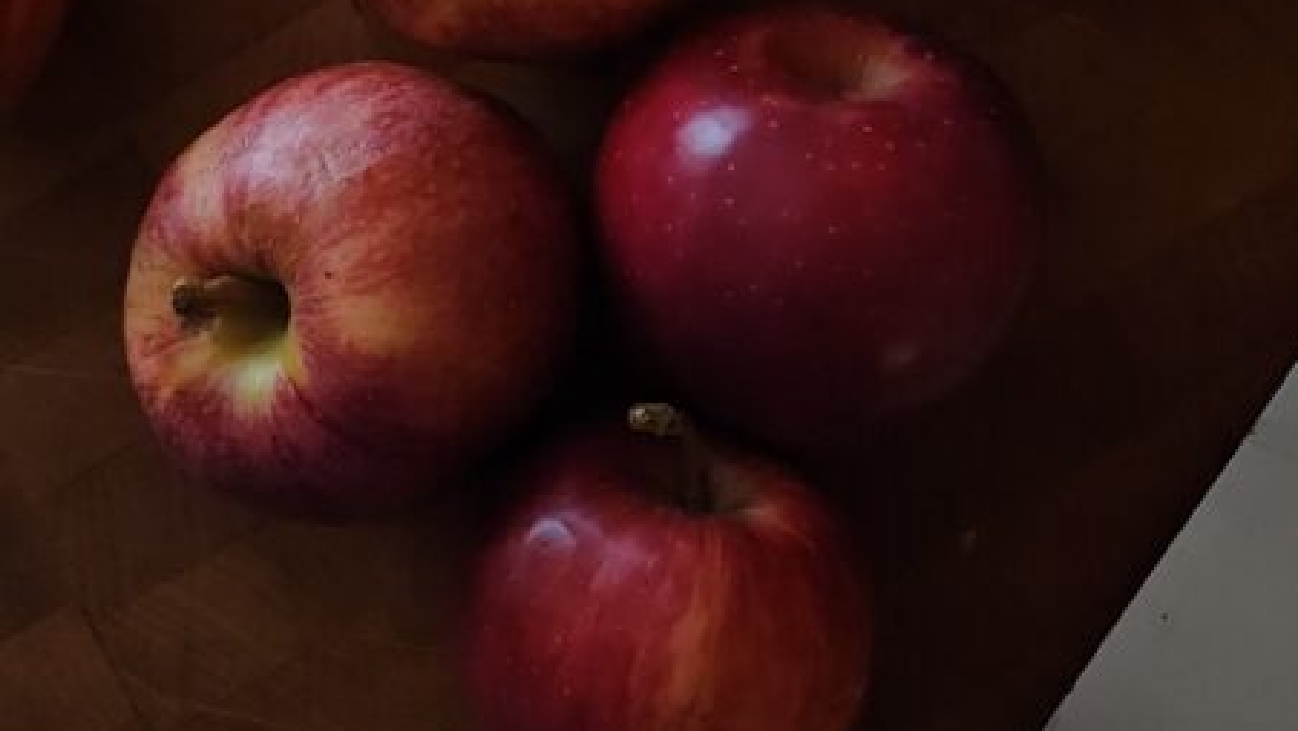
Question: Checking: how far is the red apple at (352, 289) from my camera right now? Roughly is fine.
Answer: 24 inches

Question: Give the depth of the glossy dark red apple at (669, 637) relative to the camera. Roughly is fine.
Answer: 24 inches

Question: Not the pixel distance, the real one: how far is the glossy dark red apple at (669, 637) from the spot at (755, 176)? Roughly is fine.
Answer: 3 inches

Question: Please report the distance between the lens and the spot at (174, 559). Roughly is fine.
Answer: 27 inches

